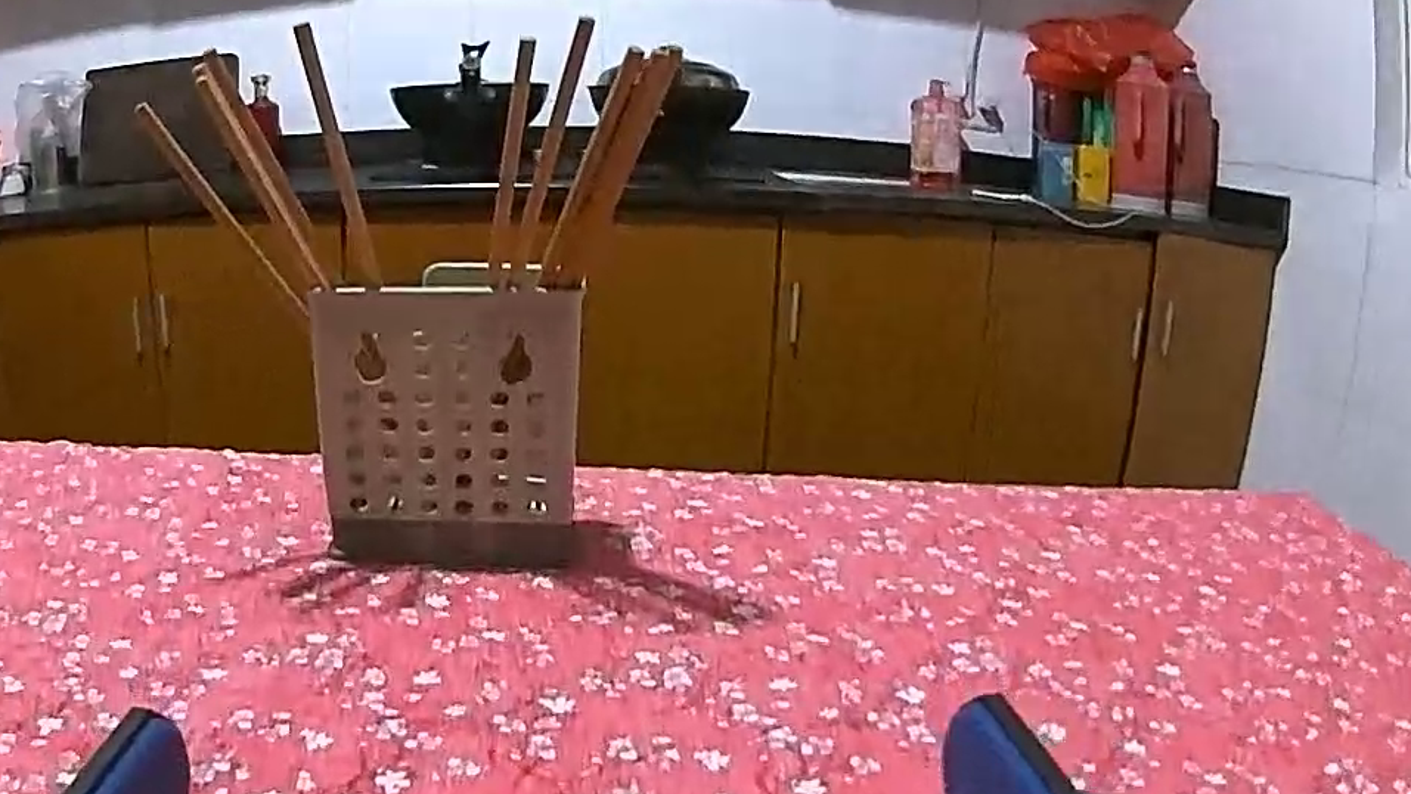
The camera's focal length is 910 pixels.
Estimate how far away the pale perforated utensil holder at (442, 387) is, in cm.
45.9
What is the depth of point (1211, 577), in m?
0.45
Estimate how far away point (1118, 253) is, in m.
1.54
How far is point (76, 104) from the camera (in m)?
1.92
